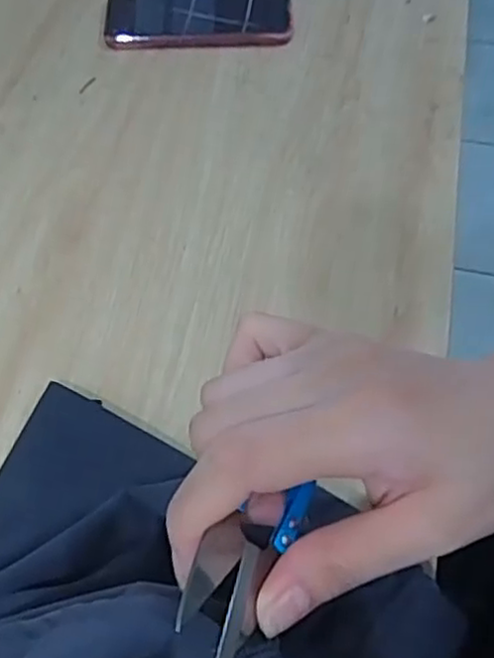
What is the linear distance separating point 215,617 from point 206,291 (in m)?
0.296

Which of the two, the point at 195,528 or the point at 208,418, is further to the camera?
the point at 208,418

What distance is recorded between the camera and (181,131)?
545mm

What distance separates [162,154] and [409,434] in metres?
0.385

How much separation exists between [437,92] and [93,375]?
361 mm

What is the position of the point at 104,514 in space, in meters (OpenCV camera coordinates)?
(-0.069, 0.090, 0.331)

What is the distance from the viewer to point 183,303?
1.508 ft

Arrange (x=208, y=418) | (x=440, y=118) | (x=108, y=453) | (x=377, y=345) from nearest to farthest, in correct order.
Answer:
(x=208, y=418)
(x=377, y=345)
(x=108, y=453)
(x=440, y=118)

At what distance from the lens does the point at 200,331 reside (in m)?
0.447

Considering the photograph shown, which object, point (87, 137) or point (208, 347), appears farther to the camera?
point (87, 137)

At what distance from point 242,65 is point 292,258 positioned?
0.208 meters

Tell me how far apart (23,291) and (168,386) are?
0.407ft

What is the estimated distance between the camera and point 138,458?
36.4 centimetres

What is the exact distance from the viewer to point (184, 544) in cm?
19.3

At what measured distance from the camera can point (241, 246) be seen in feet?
1.605

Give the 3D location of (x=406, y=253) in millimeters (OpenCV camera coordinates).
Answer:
(106, -50, 499)

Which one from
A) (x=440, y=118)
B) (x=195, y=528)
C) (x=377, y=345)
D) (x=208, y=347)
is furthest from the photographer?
(x=440, y=118)

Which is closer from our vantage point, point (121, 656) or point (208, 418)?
point (208, 418)

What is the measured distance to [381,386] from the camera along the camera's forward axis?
0.206 meters

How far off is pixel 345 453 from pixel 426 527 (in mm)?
32

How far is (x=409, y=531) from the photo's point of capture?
0.201m

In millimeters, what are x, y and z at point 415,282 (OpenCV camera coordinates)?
(109, -30, 485)

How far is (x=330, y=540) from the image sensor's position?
0.654 ft
